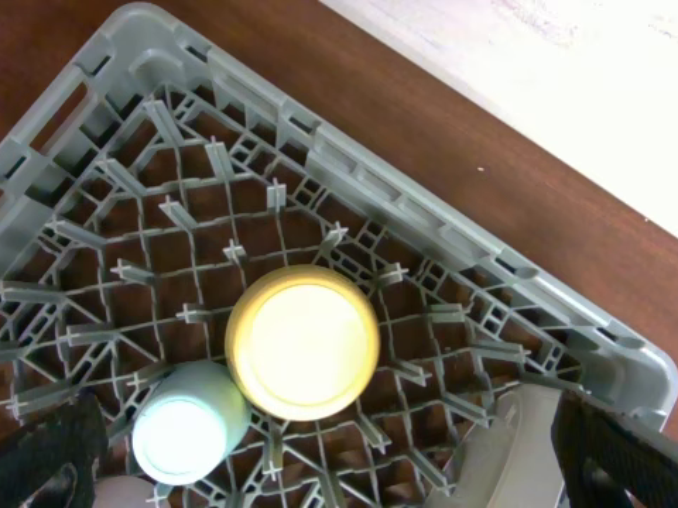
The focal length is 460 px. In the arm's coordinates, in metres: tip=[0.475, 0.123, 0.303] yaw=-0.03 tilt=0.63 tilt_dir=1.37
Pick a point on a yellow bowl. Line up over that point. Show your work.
Yellow bowl: pixel (301, 333)
Spot straight below the gripper: (290, 356)
Error right in the picture ≈ 0.007 m
Error up in the picture ≈ 0.015 m
Picture right, in the arm's axes = (cos(yaw), sin(yaw)) = (cos(-0.03), sin(-0.03)) = (1.000, -0.030)
Picture up, in the arm's axes = (-sin(yaw), cos(yaw)) = (0.030, 1.000)
Move = error right × picture right + error up × picture up = 0.007 × (1.000, -0.030) + 0.015 × (0.030, 1.000) = (0.007, 0.015) m
New position = tip + move = (0.475, 0.123) + (0.007, 0.015) = (0.482, 0.138) m
Length of the move = √(0.007² + 0.015²) = 0.017 m
Lined up before the move (within 0.02 m)? 0.017 < 0.02, so yes
